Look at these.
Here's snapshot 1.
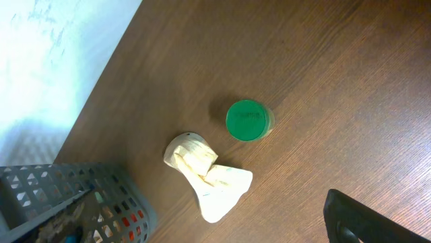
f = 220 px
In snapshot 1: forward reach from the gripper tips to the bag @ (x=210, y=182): 24.5 cm
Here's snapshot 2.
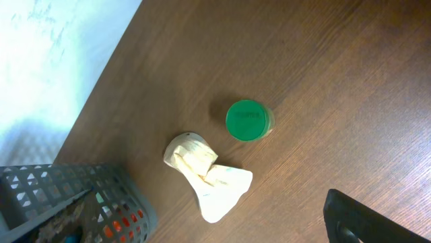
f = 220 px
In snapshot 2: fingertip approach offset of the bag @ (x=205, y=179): 25.0 cm
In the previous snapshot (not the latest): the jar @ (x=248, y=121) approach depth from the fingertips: 24.2 cm
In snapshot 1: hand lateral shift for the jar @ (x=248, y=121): right by 5.4 cm
